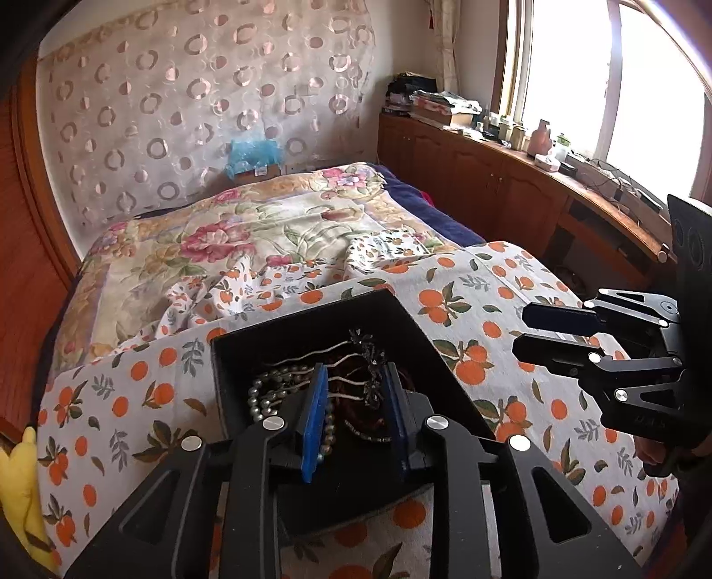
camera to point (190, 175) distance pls Roughly 56.2 inches
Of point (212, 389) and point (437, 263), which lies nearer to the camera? Point (212, 389)
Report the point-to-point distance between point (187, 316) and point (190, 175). Roughly 57.8 inches
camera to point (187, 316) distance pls Roughly 19.9 inches
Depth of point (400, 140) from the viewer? Roughly 66.8 inches
